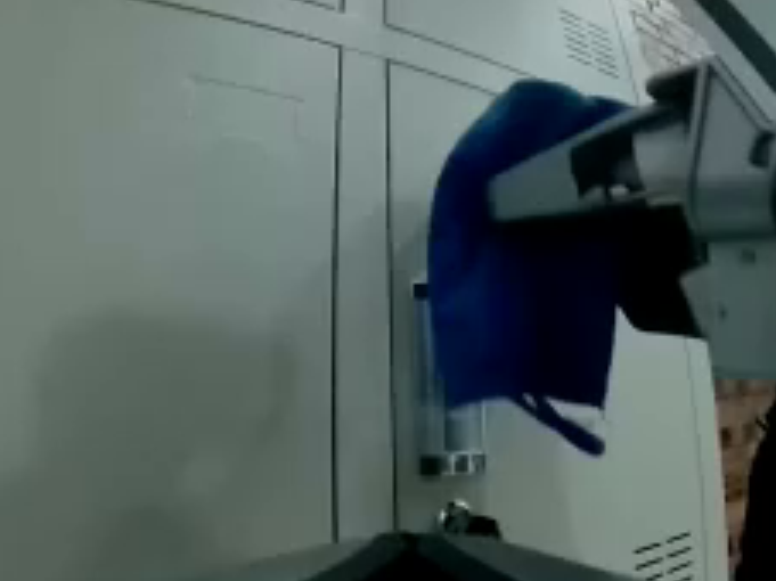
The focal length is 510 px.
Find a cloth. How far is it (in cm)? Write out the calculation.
Position in the image: (524, 299)
Edges: (428, 265), (619, 269)
Size in pixels = √((619 - 428)² + (269 - 265)²) = 191 px
Real size ≈ 8.8 cm
Distance from the camera = focal length · real size / size in pixels = 510 · 8.8 / 191 = 23.5 cm
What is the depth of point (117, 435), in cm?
19.6
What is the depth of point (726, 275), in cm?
16.6
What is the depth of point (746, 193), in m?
0.144
